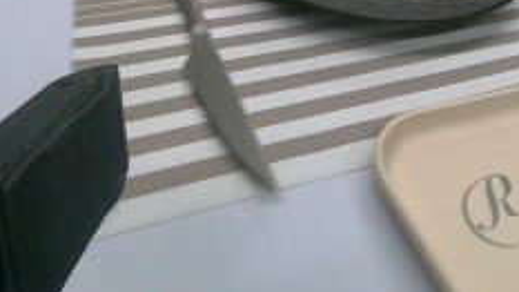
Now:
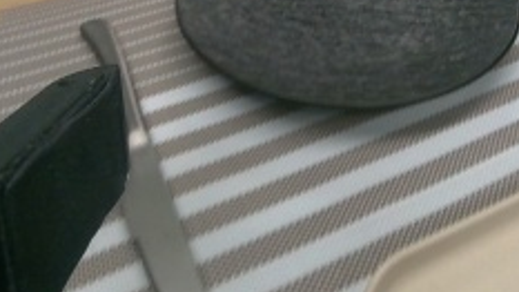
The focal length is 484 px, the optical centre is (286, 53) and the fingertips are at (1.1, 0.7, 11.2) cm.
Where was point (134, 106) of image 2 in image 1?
[196, 13]
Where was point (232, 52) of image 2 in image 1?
out of view
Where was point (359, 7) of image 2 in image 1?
out of view
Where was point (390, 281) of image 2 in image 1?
[401, 133]
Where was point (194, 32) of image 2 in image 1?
out of view
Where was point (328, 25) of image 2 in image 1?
out of view
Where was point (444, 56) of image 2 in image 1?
[458, 0]
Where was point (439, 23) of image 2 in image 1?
out of view
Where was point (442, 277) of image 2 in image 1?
[443, 138]
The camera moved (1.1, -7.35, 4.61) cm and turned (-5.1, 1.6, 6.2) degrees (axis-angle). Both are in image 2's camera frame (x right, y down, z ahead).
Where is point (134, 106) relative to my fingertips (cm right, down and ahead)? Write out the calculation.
Match in image 1: (196, 13)
Lens distortion: small
Corrected for the turn = (196, 13) rotated by (5.1, -1.6, -6.2) degrees = (175, -20)
Disparity in y = -20 - 106 = -126 px
Pixels from centre = -20 - 53 = -73 px
Depth = (focal length * move down - pixels from centre * move ahead) / disparity = (484 * (-7.35) - (-73) * 4.61) / (-126) = (-3557.4 - (-336.53)) / (-126) = -3220.87 / (-126) = 25.6 cm
Right of the camera = (x - centre x) * depth / focal length = (134 - 286) * 25.6 / 484 = -8.0 cm
Down from the camera = (y - centre y) * depth / focal length = (106 - 53) * 25.6 / 484 = 2.8 cm
Offset = (right, down, depth) - fingertips = (-8.0, 2.8, 25.6) - (1.1, 0.7, 11.2) = (-9.1, 2.1, 14.4) cm
Would the fingertips close on that exact spot? no
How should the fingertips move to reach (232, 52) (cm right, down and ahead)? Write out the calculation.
Match in image 1: out of view, so can't triangulate
Depth ≈ 26.0 cm
Right of the camera = (x - centre x) * depth / focal length = (232 - 286) * 26.0 / 484 = -2.9 cm
Down from the camera = (y - centre y) * depth / focal length = (52 - 53) * 26.0 / 484 = -0.1 cm
Offset = (right, down, depth) - fingertips = (-2.9, -0.1, 26.0) - (1.1, 0.7, 11.2) = (-4.0, -0.8, 14.8) cm
Would the fingertips close on that exact spot? no
